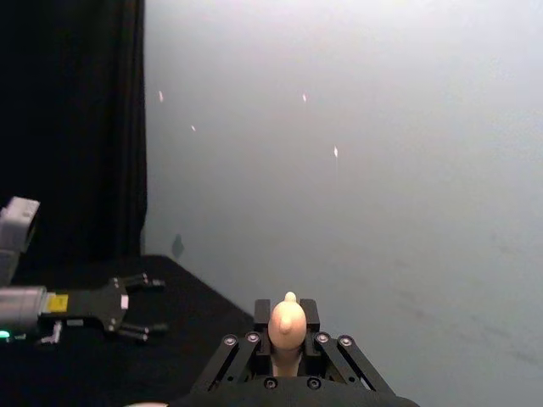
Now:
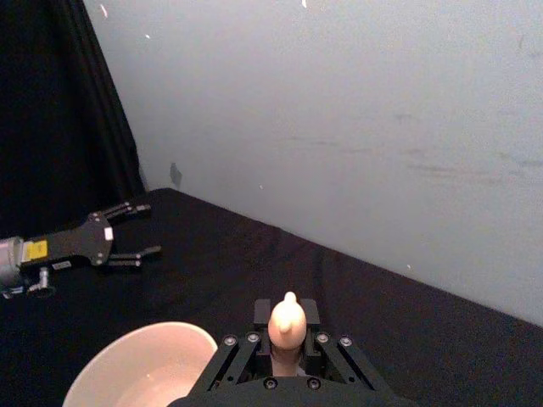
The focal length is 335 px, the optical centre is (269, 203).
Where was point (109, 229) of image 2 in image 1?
[126, 297]
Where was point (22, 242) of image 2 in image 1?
[46, 292]
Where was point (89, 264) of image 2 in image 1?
[100, 328]
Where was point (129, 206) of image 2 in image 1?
[146, 278]
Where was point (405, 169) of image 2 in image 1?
[393, 305]
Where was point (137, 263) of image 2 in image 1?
[145, 337]
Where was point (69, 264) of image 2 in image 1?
[81, 323]
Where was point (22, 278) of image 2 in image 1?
[36, 327]
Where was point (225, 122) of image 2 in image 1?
[241, 218]
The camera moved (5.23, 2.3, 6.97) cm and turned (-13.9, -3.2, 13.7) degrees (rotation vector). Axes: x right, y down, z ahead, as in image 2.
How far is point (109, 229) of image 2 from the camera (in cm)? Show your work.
Same point in image 1: (126, 297)
Lens distortion: small
Without the rotation = (126, 297) rotated by (13.9, 3.2, -13.7) degrees = (169, 240)
Parallax in x = 169 - 109 = 60 px
Pixels from centre = 169 - 269 = -100 px
Depth = (focal length * move right - pixels from centre * move ahead) / parallax = (335 * 5.23 - (-100) * 6.97) / 60 = (1752.05 - (-697)) / 60 = 2449.05 / 60 = 40.8 cm
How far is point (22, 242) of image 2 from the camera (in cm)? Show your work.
Same point in image 1: (46, 292)
Lens distortion: small
Without the rotation = (46, 292) rotated by (13.9, 3.2, -13.7) degrees = (98, 252)
Parallax in x = 98 - 22 = 76 px
Pixels from centre = 98 - 269 = -171 px
Depth = (focal length * move right - pixels from centre * move ahead) / parallax = (335 * 5.23 - (-171) * 6.97) / 76 = (1752.05 - (-1191.87)) / 76 = 2943.92 / 76 = 38.7 cm
